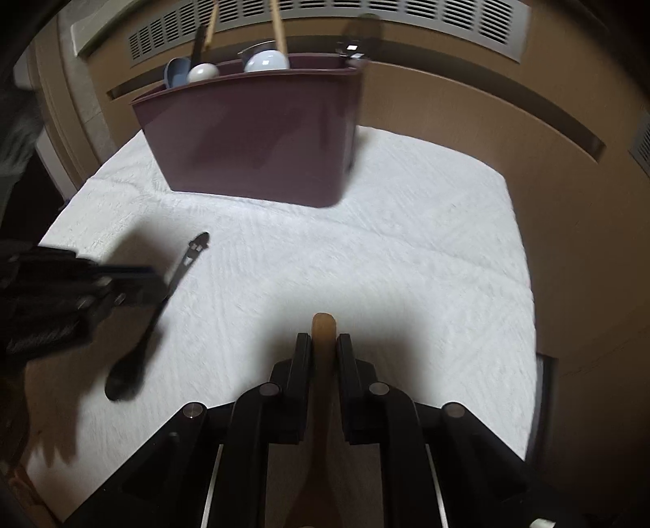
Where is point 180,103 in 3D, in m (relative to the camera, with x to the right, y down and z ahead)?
(-0.099, -0.119, 0.121)

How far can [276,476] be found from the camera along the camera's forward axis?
0.093 metres

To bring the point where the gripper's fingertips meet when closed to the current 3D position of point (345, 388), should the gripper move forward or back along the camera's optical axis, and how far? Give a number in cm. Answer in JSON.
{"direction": "back", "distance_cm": 5.1}

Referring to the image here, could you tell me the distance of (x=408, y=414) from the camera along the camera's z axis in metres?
0.063

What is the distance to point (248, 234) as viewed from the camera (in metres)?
0.173

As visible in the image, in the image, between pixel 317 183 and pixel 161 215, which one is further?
pixel 161 215

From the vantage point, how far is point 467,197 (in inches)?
7.79

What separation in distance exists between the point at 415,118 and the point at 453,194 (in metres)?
0.111

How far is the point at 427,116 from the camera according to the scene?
8.85 inches

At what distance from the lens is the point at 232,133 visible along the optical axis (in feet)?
0.464

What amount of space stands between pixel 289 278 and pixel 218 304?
0.153 feet

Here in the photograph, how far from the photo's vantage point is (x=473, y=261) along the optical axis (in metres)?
0.159

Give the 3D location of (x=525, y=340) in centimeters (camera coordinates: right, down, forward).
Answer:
(13.6, 4.4, 12.6)

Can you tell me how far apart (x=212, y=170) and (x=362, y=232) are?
128 mm

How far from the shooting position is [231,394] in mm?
116

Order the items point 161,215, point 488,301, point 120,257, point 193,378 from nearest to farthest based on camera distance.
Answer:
point 193,378, point 488,301, point 120,257, point 161,215

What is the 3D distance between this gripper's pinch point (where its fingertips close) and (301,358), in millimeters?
37

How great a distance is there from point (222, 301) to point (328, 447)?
0.338ft

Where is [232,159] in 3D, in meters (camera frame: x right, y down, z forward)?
(-0.067, -0.085, 0.161)

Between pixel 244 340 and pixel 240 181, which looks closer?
pixel 244 340

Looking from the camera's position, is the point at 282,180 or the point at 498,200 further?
the point at 498,200

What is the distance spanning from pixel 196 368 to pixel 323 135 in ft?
0.509

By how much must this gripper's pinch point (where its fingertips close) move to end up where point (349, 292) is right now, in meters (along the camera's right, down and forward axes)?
(0.013, -0.026, 0.019)

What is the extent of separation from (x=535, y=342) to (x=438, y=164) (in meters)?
0.192

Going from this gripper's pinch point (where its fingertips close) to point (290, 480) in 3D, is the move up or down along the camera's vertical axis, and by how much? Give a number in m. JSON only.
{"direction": "down", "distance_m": 0.064}

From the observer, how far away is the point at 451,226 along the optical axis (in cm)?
17.7

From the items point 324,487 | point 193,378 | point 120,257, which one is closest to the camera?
point 324,487
